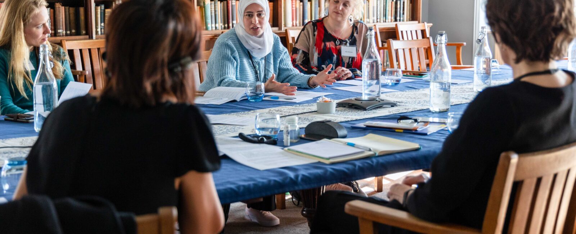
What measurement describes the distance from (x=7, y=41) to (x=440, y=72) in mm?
1906

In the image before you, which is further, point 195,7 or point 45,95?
point 195,7

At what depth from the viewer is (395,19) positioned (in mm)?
5910

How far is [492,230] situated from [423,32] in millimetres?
4587

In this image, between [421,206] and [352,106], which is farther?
[352,106]

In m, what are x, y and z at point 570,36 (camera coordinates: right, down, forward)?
(0.61, -0.17, 1.17)

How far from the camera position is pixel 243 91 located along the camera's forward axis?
238 centimetres

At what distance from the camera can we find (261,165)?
1.32m

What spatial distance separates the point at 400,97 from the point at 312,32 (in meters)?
1.23

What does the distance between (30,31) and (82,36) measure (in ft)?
4.77

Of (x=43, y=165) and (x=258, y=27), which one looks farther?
(x=258, y=27)

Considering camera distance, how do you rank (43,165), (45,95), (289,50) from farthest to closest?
(289,50)
(45,95)
(43,165)

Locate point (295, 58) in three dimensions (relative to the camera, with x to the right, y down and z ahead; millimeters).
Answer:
(47, -371, 3479)

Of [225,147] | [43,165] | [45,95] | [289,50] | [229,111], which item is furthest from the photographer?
[289,50]

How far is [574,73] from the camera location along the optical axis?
4.04ft

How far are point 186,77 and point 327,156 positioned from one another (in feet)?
1.61

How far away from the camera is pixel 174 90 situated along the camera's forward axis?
3.32 feet

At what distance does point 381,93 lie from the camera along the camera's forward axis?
254cm

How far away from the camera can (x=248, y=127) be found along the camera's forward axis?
180cm

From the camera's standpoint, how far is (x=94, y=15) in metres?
3.91

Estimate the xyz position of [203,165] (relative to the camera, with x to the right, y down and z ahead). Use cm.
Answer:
(-15, 8, 96)

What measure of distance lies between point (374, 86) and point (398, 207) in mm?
1126

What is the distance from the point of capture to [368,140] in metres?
1.57
